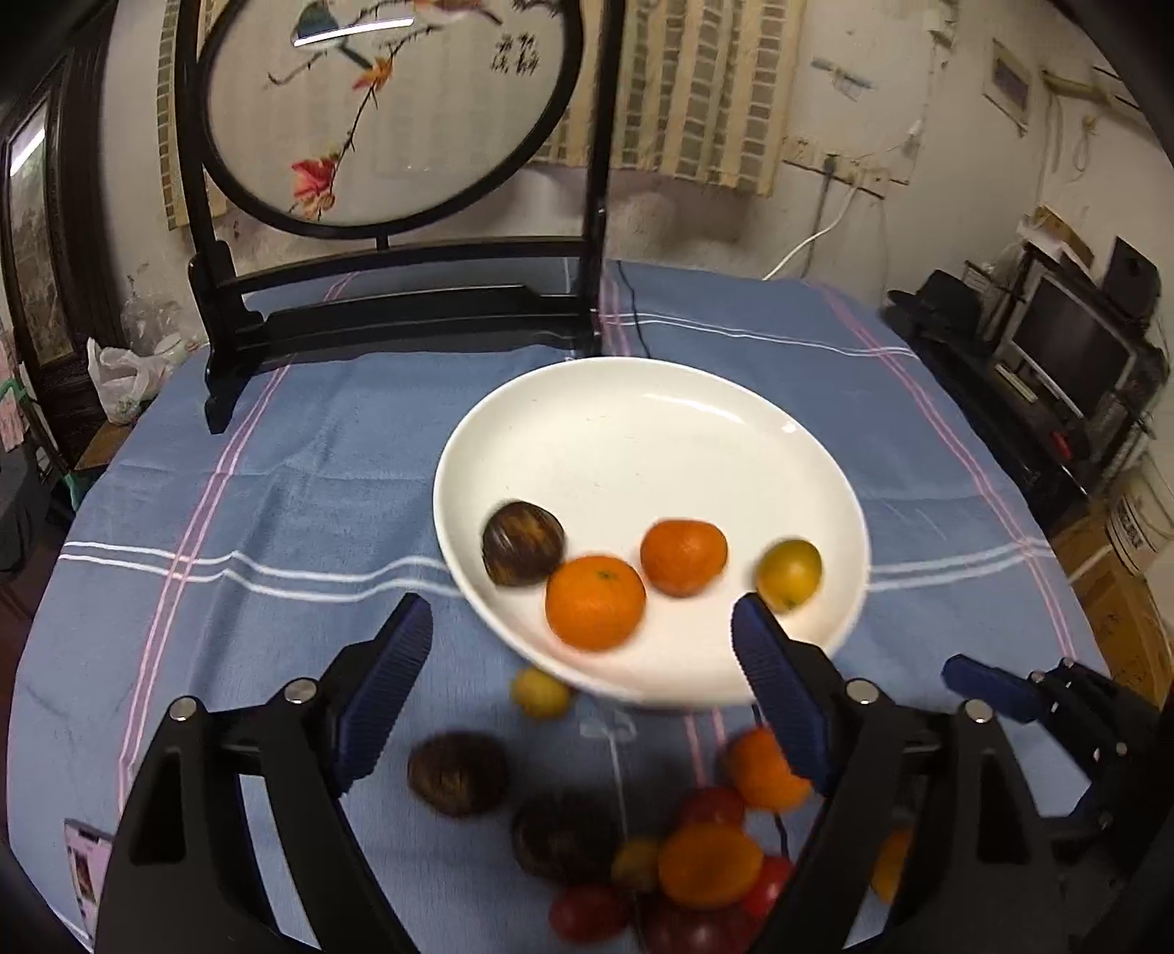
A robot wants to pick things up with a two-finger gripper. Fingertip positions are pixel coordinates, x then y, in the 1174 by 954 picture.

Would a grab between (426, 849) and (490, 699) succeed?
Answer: Yes

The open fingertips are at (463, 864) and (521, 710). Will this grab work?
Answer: No

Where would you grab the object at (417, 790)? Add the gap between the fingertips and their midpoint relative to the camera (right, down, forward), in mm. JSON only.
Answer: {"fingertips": [[429, 833], [490, 715]], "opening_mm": 64, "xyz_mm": [-51, 124, 159]}

